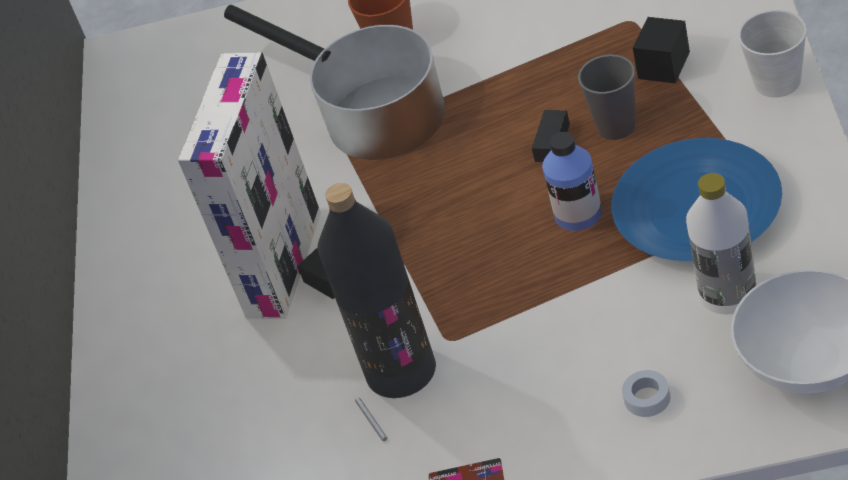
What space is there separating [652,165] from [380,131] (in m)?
0.368

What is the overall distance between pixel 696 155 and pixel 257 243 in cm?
57.5

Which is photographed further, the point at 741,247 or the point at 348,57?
the point at 348,57

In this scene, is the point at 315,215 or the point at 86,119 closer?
the point at 315,215

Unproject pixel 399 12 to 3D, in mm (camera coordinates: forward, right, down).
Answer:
(2638, -34, -316)

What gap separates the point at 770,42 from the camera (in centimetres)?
250.8

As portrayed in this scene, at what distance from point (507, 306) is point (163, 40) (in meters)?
0.808

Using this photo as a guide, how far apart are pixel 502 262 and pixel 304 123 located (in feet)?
1.377

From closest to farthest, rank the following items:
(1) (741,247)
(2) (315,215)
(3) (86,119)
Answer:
1. (1) (741,247)
2. (2) (315,215)
3. (3) (86,119)

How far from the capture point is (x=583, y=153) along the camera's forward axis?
235.1 cm

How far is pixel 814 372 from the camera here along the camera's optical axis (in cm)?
217.0

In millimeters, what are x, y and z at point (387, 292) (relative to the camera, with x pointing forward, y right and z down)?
(2157, -41, 60)

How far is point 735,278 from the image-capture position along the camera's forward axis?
221.8 centimetres

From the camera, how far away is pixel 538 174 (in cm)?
249.0

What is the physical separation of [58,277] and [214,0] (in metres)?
1.926

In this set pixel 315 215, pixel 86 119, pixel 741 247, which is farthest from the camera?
pixel 86 119

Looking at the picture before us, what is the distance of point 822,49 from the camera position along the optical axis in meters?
3.765

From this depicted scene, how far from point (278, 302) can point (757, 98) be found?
68.4 centimetres

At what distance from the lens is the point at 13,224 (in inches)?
91.44

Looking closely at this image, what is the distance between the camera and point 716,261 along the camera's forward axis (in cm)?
219.5

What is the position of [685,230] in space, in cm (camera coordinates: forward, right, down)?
(236.1, 32.5, -1.2)

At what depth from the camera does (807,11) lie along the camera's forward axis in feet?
12.633
